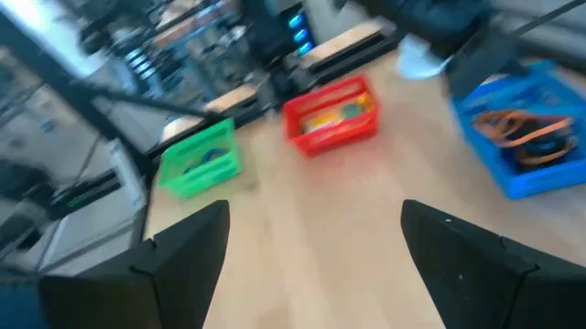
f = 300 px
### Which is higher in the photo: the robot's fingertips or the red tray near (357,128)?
the red tray near (357,128)

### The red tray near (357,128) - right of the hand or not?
yes

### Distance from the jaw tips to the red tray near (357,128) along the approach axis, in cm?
35.6 cm

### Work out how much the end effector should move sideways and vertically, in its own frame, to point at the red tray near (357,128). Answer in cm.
right 9.1 cm; down 5.7 cm

